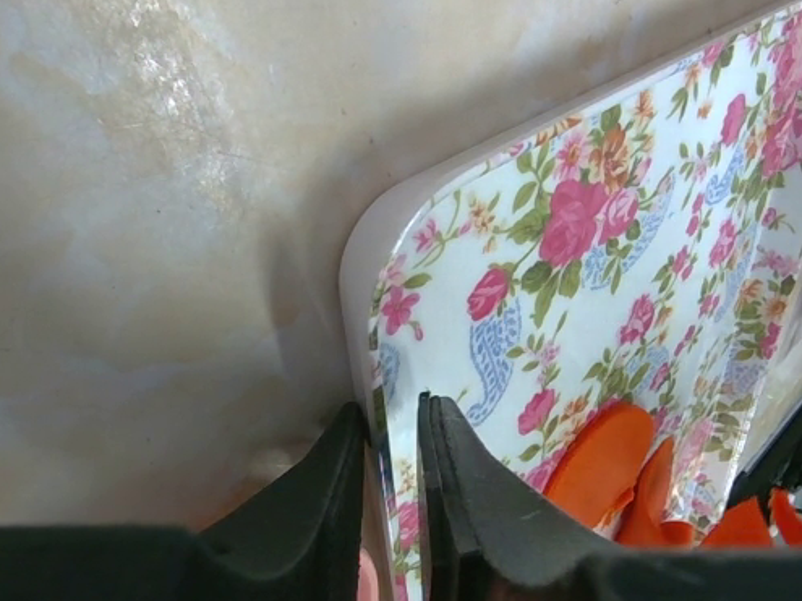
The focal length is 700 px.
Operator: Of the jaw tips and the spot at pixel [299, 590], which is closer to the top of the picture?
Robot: The jaw tips are closer to the top edge than the spot at pixel [299, 590].
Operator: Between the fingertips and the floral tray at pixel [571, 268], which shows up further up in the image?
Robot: In the image, the floral tray at pixel [571, 268] appears further up.
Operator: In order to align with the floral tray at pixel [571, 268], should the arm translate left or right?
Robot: Right for the floral tray at pixel [571, 268].
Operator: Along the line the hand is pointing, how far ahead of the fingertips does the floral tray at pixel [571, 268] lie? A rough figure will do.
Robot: Approx. 5 cm.
